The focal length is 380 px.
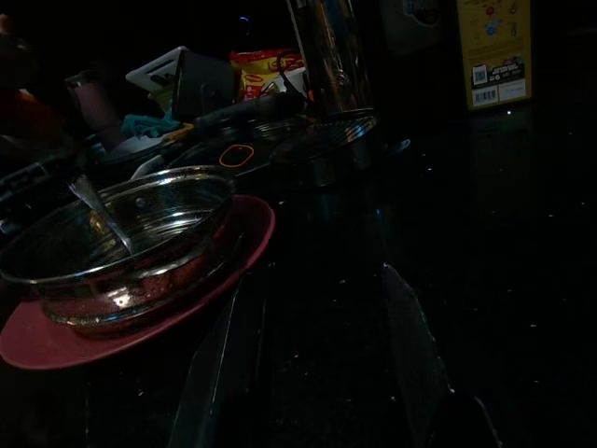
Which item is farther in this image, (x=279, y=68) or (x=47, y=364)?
(x=279, y=68)

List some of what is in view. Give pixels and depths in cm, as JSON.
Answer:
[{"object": "bowl", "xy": [162, 282], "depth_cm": 21.4}]

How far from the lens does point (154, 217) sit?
0.314 metres

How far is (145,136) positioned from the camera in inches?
36.64

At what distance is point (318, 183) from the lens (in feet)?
1.199

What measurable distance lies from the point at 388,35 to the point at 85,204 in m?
0.317

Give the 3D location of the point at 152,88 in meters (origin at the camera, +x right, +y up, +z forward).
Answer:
(-0.385, 0.347, 1.005)

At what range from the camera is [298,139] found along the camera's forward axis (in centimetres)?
42.4

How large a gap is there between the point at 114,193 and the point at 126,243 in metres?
0.062

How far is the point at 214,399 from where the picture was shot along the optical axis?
0.204ft

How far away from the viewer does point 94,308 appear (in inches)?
8.26

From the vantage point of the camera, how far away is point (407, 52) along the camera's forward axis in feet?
1.262

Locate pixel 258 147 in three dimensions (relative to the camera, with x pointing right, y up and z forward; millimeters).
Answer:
(-51, 94, 504)

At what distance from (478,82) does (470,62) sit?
0.079 feet

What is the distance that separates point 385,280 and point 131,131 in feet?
3.193

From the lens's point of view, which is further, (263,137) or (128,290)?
(263,137)

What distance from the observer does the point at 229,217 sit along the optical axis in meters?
0.257

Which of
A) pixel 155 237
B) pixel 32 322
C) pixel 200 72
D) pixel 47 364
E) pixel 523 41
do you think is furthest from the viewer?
pixel 200 72
